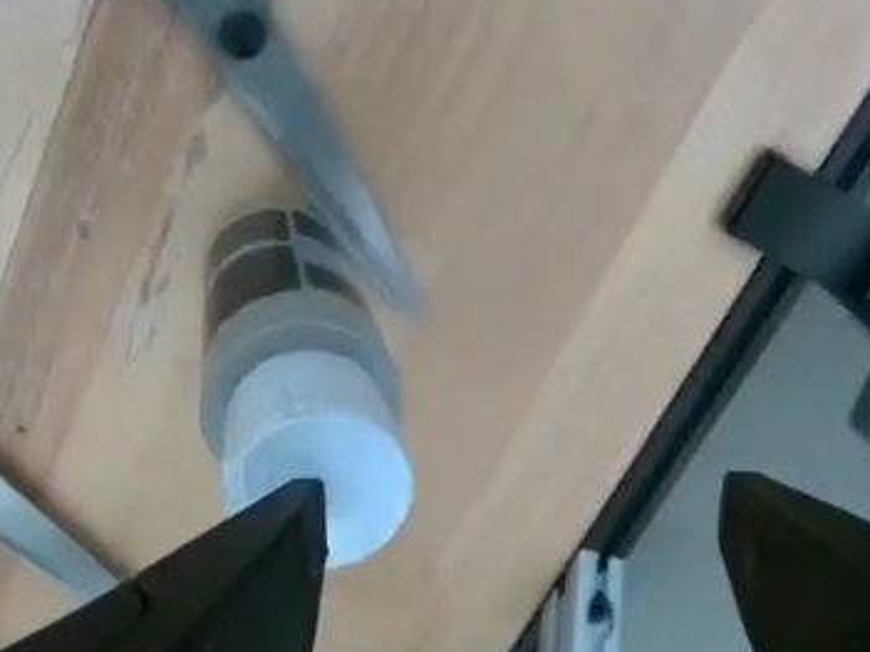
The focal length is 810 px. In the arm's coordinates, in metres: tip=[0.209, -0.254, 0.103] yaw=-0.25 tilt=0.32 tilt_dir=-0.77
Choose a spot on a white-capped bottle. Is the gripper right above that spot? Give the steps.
White-capped bottle: at (303, 378)
Spot straight below the gripper: (368, 240)
Gap right in the image ≈ -0.026 m
Gap up in the image ≈ 0.012 m (as if seen from straight overhead; perspective puts the point's pixel below the landing spot)
Image right, in the arm's axes = (cos(yaw), sin(yaw)) = (cos(-0.25), sin(-0.25)) = (0.969, -0.247)
Image up, in the arm's axes = (-sin(yaw), cos(yaw)) = (0.247, 0.969)
Move = gap right × image right + gap up × image up = -0.026 × (0.969, -0.247) + 0.012 × (0.247, 0.969) = (-0.022, 0.018) m
New position = tip + move = (0.209, -0.254) + (-0.022, 0.018) = (0.187, -0.236) m
Length of the move = √((-0.022)² + 0.018²) = 0.028 m
Lined up (within 0.02 m)? 0.028 ≥ 0.02, so no
